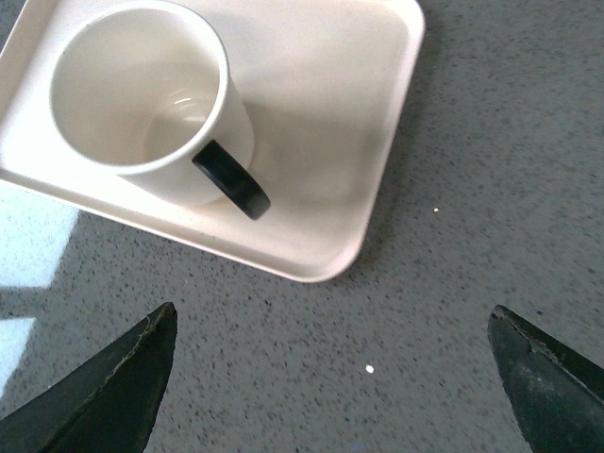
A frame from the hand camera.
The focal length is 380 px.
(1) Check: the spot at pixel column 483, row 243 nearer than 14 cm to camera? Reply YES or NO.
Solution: NO
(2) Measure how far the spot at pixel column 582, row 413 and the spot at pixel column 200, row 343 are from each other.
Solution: They're about 21.5 cm apart.
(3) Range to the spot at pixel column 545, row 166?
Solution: The depth is 24.9 cm.
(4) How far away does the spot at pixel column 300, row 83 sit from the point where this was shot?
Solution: That's 27.3 cm.
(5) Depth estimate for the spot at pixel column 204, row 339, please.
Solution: Maybe 24.5 cm.
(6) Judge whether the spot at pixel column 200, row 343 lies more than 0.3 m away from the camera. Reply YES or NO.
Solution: NO
